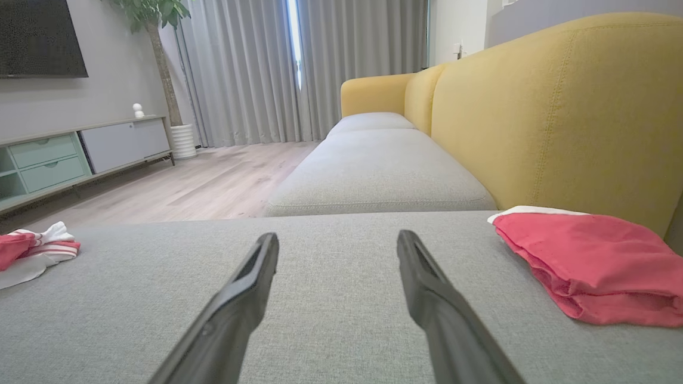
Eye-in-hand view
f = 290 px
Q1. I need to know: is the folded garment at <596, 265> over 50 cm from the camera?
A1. no

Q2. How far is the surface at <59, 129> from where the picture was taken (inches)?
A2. 86.2 in

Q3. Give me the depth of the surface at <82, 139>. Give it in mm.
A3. 2020 mm

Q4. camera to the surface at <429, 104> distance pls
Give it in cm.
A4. 168.4 cm

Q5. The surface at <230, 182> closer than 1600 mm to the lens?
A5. no

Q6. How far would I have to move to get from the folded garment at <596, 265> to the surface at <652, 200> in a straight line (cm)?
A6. 48.2 cm

